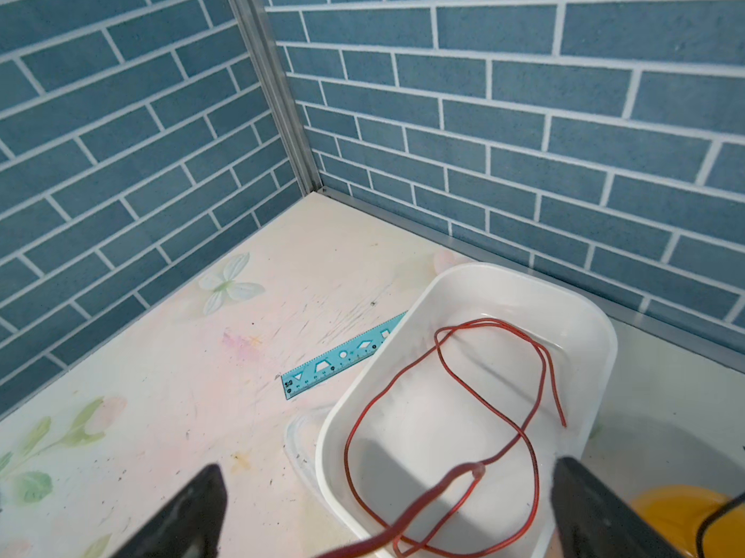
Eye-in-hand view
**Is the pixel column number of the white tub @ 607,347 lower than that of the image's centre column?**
no

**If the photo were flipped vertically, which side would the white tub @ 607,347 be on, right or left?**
right

